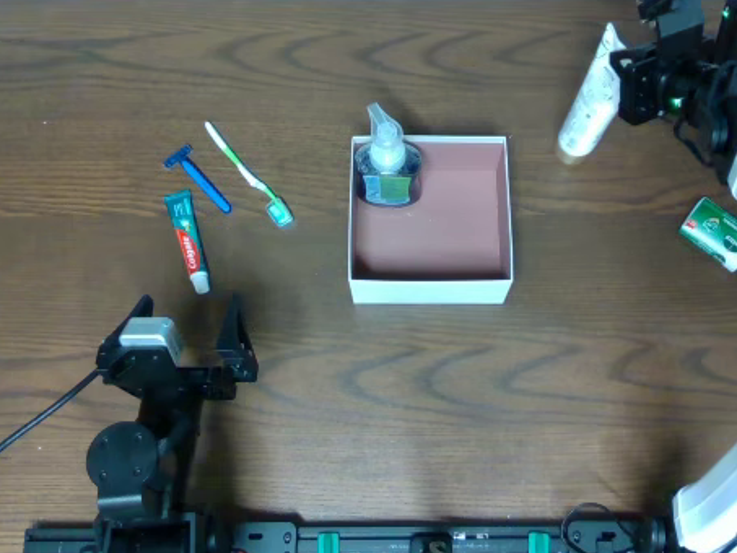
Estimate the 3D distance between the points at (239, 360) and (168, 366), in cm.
6.7
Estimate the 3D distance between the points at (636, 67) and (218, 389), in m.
0.512
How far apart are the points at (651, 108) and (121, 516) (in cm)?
63.1
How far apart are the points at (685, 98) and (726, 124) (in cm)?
10.7
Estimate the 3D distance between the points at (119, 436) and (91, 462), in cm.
2.8
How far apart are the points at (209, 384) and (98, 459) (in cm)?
12.8
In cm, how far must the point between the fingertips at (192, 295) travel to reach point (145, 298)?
4.7
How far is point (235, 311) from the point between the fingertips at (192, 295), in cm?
6.1
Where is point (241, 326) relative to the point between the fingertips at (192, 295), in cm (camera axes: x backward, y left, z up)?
1.3, -5.3, -3.0
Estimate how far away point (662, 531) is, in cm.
70.4
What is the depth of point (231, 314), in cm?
72.4
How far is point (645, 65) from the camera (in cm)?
73.2
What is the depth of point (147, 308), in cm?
76.3
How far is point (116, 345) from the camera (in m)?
0.709
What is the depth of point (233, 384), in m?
0.732
